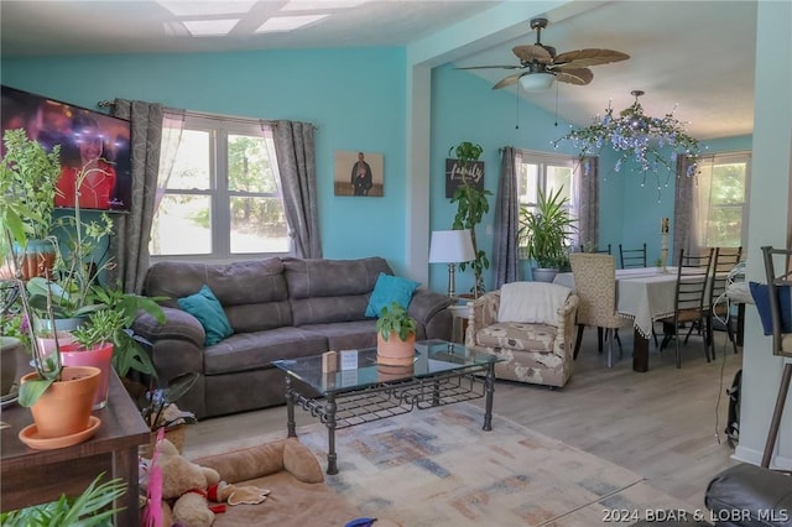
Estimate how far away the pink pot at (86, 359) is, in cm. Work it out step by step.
Edge pixels: (97, 345), (97, 409)
True size ≈ 12.8 cm
Size in the image = 409 − 345 = 64 px
Focal length ≈ 530 px
Depth = focal length × true size / size in the image = 530 × 12.8 / 64 = 106.0 cm
